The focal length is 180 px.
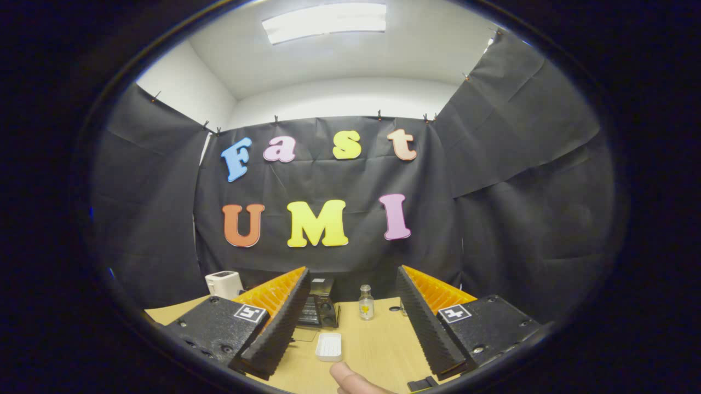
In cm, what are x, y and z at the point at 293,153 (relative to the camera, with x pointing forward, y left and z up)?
(110.3, 39.2, 36.2)

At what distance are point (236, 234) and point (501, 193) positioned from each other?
4.869ft

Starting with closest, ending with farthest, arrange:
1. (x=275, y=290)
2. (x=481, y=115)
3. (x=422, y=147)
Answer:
(x=275, y=290)
(x=481, y=115)
(x=422, y=147)

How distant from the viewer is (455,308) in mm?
65

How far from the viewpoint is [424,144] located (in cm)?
110.5

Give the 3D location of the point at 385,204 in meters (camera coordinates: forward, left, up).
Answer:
(1.025, -0.203, -0.024)

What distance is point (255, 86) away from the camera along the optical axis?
1.601m

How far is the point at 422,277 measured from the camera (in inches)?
4.67

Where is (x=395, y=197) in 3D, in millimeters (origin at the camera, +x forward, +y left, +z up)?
(1032, -265, 24)

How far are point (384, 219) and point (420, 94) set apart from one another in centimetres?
179.0

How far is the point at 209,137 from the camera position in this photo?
40.36 inches

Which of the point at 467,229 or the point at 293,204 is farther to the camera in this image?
the point at 293,204

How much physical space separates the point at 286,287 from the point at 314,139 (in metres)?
1.203

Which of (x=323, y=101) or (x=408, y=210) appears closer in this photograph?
(x=408, y=210)

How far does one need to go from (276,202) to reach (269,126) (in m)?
0.702

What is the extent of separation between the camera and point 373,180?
1.071 metres

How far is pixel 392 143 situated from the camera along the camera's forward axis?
3.751ft

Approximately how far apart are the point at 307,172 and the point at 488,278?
4.213 feet

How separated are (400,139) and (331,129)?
0.503 metres

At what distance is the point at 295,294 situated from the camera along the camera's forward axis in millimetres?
102

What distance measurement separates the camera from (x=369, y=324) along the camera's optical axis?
0.541 meters

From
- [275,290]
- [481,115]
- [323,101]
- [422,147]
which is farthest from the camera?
[323,101]

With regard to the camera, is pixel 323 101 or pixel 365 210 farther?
pixel 323 101
